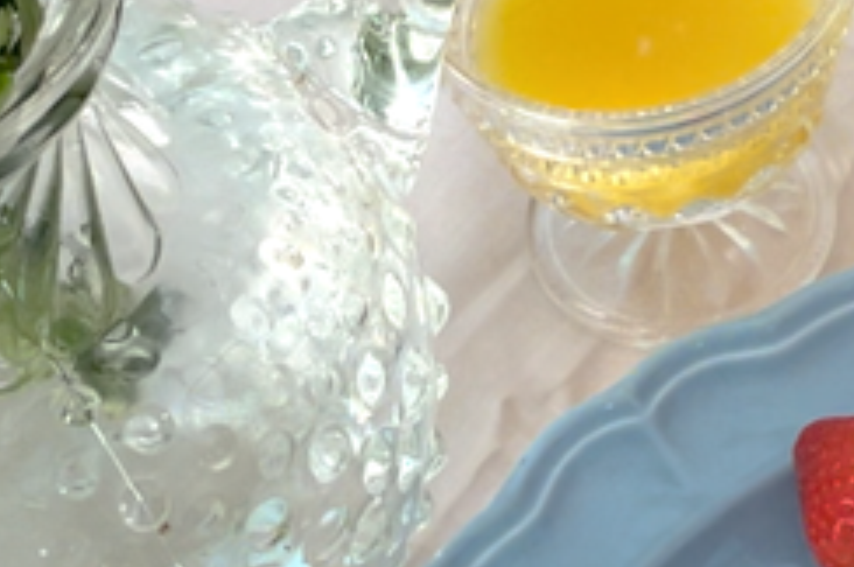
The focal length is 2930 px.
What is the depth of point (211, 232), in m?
0.52
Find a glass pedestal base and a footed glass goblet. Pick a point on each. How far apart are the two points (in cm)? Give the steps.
Glass pedestal base: pixel (687, 260), depth ≈ 65.6 cm
Footed glass goblet: pixel (694, 152), depth ≈ 59.2 cm
Offset in the image plane ≈ 1.9 cm
Depth offset = 65.6 - 59.2 = 6.4 cm
Straight-line distance = √(offset in the image plane² + depth offset²) = √(1.9² + 6.4²) = 6.7 cm
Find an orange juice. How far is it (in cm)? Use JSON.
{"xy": [645, 43], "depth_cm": 63.1}
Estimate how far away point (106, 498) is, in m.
0.52
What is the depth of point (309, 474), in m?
0.54
